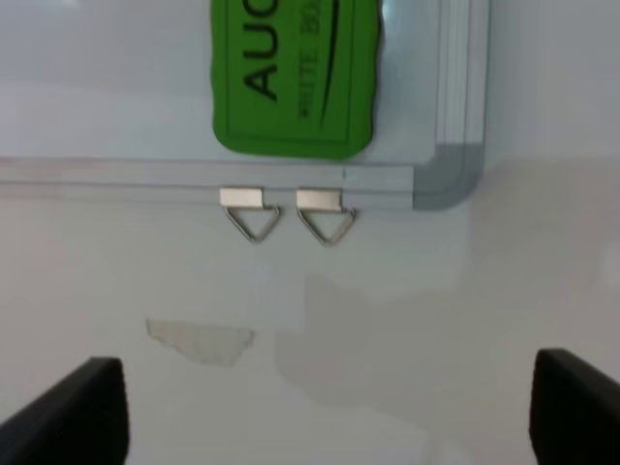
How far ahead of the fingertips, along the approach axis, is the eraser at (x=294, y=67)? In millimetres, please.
135 mm
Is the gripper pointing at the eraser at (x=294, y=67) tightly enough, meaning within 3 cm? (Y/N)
N
